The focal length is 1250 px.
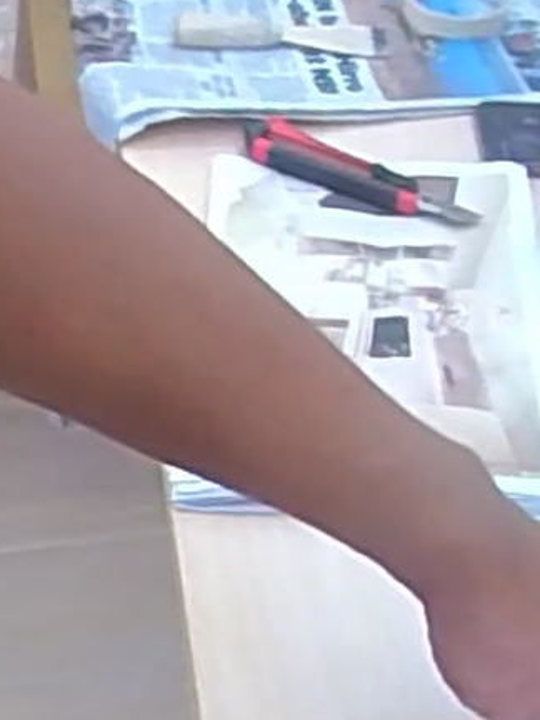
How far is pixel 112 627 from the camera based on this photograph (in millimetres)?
1558

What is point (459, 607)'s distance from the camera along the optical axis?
0.424 meters

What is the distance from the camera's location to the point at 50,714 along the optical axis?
1.481 m

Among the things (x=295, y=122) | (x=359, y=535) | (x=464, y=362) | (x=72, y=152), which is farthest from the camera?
(x=295, y=122)

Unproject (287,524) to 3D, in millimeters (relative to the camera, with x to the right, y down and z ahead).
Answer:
(9, 83, 633)

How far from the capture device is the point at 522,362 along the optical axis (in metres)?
0.705

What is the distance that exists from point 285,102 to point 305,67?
5.8 cm

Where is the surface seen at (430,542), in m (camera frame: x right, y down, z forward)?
(0.053, 0.059, 0.408)

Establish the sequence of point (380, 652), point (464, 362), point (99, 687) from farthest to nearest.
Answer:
point (99, 687)
point (464, 362)
point (380, 652)

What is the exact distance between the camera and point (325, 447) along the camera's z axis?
0.393 meters

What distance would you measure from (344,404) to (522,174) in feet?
1.539

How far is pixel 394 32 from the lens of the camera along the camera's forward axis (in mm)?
968

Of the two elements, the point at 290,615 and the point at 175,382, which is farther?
the point at 290,615

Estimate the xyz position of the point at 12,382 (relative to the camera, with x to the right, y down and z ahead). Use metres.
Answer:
(-0.077, 0.007, 0.376)

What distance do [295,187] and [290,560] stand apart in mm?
296

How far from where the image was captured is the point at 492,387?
27.33 inches

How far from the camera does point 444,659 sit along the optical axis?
0.441 meters

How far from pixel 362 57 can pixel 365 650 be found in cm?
51.4

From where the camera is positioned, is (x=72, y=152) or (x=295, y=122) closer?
(x=72, y=152)

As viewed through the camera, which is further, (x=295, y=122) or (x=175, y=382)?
(x=295, y=122)

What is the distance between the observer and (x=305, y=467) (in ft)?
1.309

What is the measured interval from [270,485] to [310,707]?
0.192 meters
